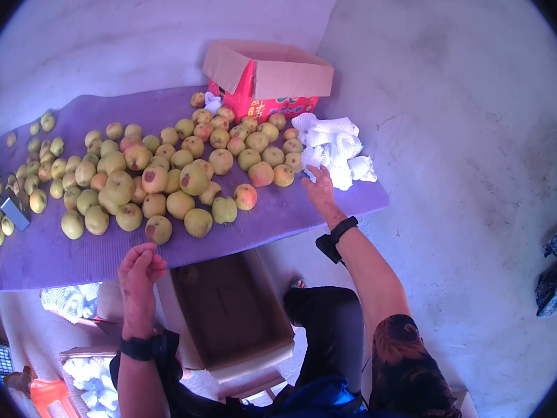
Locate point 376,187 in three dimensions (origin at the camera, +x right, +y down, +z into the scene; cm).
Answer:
(36.6, -8.1, 73.6)

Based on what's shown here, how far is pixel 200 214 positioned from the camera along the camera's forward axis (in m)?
0.418

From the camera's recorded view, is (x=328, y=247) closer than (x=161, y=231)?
No

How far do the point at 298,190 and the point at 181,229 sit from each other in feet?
1.081

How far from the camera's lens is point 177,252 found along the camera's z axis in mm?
418

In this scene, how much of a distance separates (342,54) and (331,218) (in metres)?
0.788

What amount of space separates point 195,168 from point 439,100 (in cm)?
72.9

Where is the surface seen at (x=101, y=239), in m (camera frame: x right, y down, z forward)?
(-0.409, 0.072, 0.366)

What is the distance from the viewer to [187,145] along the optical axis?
524 mm

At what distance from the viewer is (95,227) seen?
0.342m

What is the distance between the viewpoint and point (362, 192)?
689 millimetres

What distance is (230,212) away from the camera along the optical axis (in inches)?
17.96

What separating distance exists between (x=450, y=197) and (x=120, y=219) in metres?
0.898

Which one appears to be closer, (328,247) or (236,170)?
(328,247)

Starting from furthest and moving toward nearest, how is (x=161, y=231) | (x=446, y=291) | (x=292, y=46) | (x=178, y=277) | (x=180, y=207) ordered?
(x=292, y=46) > (x=178, y=277) > (x=446, y=291) > (x=180, y=207) > (x=161, y=231)

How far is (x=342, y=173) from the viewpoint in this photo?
64.1cm

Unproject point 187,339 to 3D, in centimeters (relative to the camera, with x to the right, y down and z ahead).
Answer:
(-24.5, 35.4, 46.2)

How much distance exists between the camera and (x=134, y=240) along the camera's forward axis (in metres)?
0.395

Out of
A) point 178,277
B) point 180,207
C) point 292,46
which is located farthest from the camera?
point 292,46

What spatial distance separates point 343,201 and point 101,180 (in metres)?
0.680

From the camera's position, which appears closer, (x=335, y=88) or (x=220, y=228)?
(x=220, y=228)

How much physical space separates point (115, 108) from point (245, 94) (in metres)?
0.545

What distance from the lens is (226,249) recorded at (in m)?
0.451
